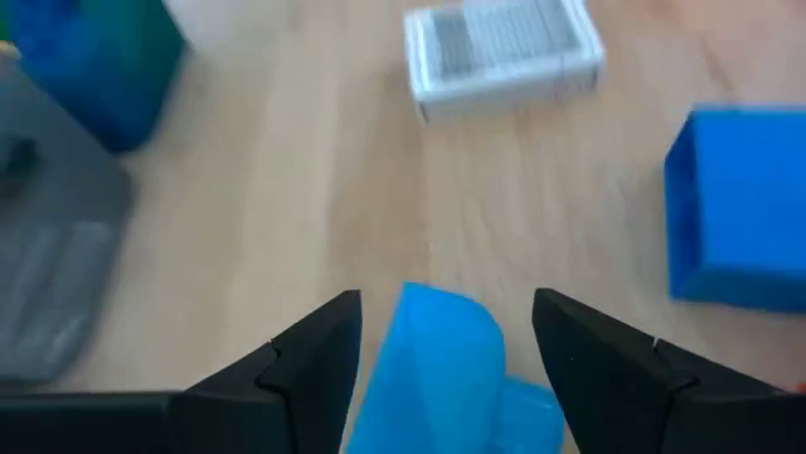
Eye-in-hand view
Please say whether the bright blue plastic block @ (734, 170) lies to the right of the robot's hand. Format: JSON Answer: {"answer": true}
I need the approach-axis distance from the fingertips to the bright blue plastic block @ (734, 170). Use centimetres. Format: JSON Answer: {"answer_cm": 3.4}
